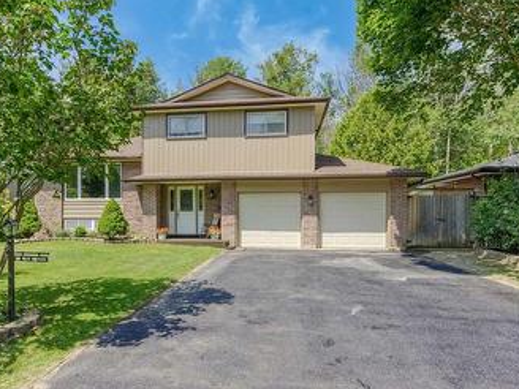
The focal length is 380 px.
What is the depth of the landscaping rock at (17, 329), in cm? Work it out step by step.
Edges: (5, 329), (33, 326)
Actual span ≈ 37.8 cm
Apparent span = √((33 − 5)² + (329 − 326)²) = 28 px
Depth = focal length × actual span / apparent span = 380 × 37.8 / 28 = 513.0 cm
